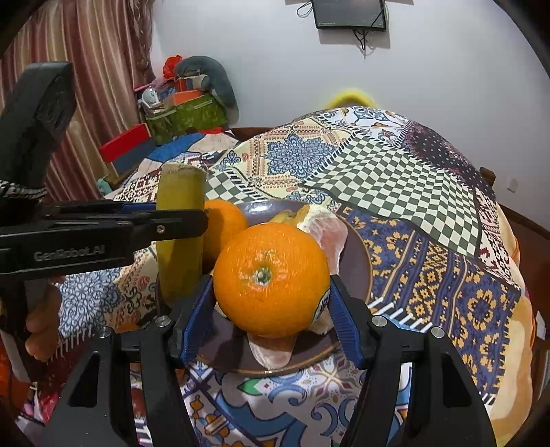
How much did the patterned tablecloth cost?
I can't tell the tablecloth's price from a photo.
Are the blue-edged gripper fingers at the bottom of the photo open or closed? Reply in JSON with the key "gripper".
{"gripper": "open"}
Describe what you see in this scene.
A plate of fruit sits on a table covered with a colourful patchwork-patterned cloth, and a black gripper with blue-edged fingers reaches in from the bottom. Another black gripper or device comes in from the left, next to a yellow object on the plate. Behind the table are a light wall, a striped curtain and a pile of assorted items.
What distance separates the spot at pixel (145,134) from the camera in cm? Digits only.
89.4
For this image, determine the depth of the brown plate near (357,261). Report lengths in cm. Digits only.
16.6
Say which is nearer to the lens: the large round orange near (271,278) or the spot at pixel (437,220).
large round orange near (271,278)
